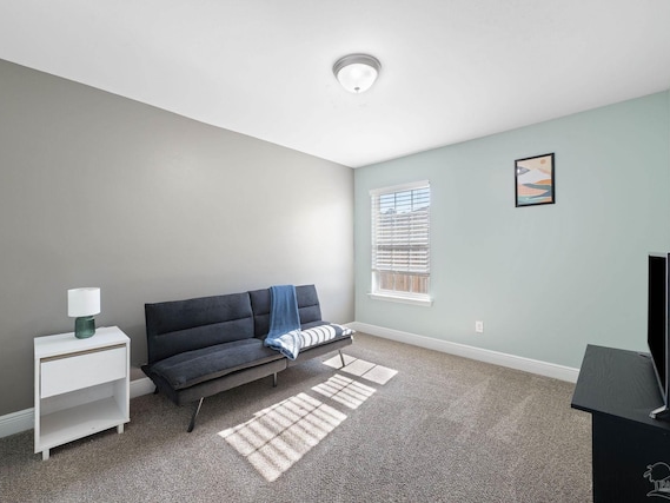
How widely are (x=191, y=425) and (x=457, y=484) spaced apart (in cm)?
173

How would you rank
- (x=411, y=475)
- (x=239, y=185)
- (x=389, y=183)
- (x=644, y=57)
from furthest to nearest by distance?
(x=389, y=183) → (x=239, y=185) → (x=644, y=57) → (x=411, y=475)

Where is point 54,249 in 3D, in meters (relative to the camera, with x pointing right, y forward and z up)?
(-2.08, 2.33, 0.02)

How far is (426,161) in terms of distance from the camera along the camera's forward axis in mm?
3999

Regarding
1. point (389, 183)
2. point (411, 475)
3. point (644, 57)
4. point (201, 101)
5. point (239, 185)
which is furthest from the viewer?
point (389, 183)

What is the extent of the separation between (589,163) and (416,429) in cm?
276

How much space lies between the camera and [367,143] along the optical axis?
3724 mm

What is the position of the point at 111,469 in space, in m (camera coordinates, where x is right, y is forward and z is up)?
(-1.30, 1.82, -1.26)

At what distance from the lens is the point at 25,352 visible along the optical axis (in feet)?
7.27

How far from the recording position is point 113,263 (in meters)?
2.59

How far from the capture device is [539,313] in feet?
10.4

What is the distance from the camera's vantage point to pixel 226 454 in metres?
1.96

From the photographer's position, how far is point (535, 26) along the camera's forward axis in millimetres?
1830

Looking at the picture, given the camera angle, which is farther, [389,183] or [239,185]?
[389,183]

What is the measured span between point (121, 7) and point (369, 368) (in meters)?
3.38

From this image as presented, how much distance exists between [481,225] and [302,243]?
84.1 inches

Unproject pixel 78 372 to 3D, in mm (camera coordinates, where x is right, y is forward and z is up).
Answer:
(-1639, 2002, -773)

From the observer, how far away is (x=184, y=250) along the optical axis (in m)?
3.01

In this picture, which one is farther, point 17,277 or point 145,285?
point 145,285

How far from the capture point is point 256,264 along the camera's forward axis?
3.57 m

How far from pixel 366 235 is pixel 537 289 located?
2.26 m

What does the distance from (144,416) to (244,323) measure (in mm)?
1044

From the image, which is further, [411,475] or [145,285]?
[145,285]
